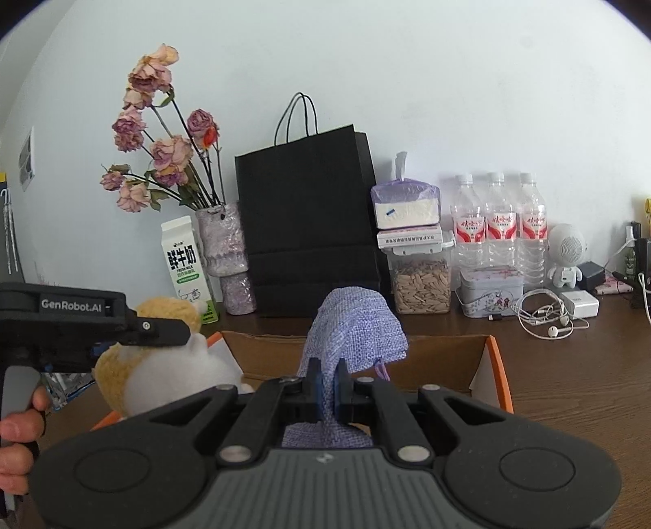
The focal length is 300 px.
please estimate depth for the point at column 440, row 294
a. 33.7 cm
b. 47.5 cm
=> b
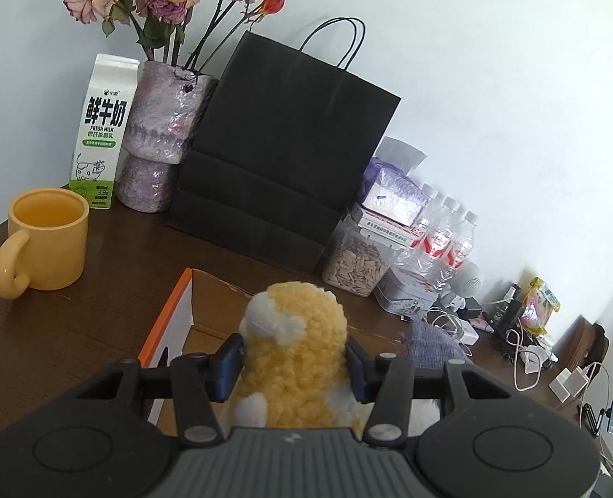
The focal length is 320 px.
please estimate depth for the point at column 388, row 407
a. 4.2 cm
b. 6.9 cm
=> b
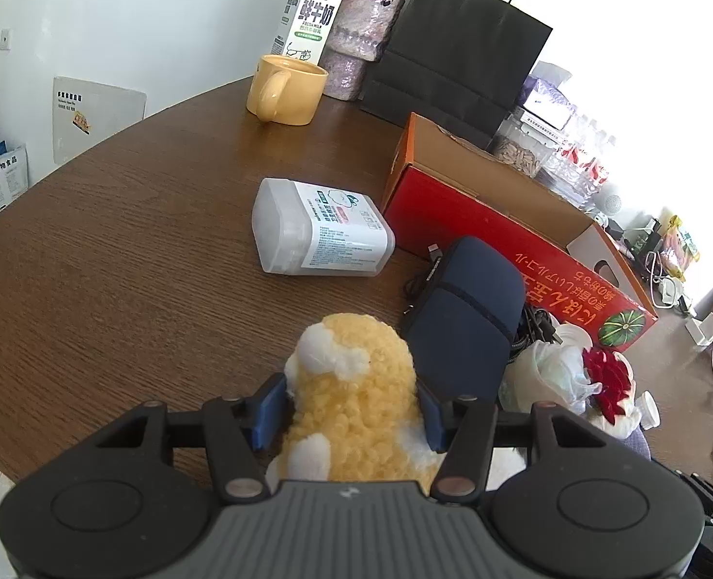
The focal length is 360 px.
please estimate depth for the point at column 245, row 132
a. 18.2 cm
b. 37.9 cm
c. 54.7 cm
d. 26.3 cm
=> b
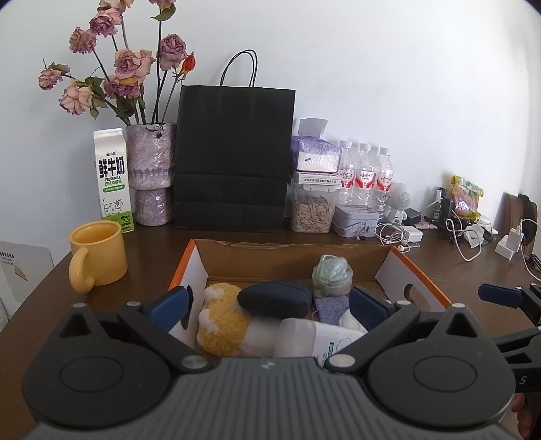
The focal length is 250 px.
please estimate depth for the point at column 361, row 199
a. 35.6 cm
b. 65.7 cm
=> b
